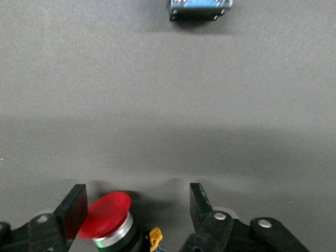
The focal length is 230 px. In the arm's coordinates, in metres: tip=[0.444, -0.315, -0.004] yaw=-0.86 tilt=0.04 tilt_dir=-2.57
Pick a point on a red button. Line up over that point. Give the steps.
Red button: at (105, 215)
Spot straight below the gripper: (139, 199)
Gap right in the picture ~ -0.019 m
Gap up in the picture ~ 0.004 m
Picture right, in the arm's axes = (cos(yaw), sin(yaw)) = (cos(-0.86), sin(-0.86)) = (0.652, -0.758)
Picture up, in the arm's axes = (-sin(yaw), cos(yaw)) = (0.758, 0.652)
Move = gap right * picture right + gap up * picture up = -0.019 * (0.652, -0.758) + 0.004 * (0.758, 0.652) = (-0.009, 0.017) m
New position = tip + move = (0.444, -0.315) + (-0.009, 0.017) = (0.435, -0.298) m
Length of the move = sqrt((-0.009)**2 + 0.017**2) = 0.019 m
Already lined up (within 0.02 m)? 0.019 < 0.02, so yes
